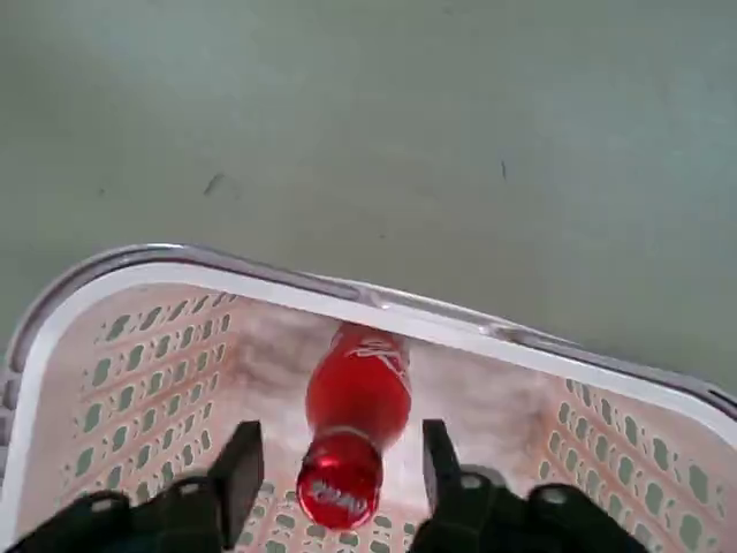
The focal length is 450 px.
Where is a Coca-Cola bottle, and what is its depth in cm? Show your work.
Pixel: (351, 415)
Edge pixels: (307, 413), (393, 442)
Apparent size = √((393 − 307)² + (442 − 413)²) = 91 px
Physical size ≈ 3.9 cm
Depth = focal length × physical size ÷ apparent size = 450 × 3.9 ÷ 91 = 19.3 cm
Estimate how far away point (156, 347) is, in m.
0.229
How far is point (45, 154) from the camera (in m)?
0.331
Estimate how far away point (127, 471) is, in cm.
23.3
